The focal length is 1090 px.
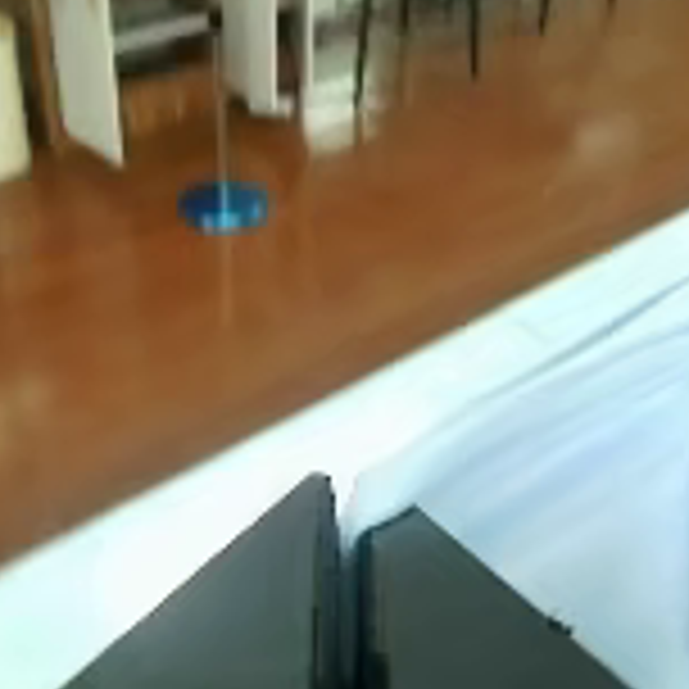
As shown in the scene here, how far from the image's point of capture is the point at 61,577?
892mm

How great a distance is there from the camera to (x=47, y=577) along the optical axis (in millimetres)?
892

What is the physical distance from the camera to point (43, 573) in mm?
897

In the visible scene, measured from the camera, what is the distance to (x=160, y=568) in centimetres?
91.7
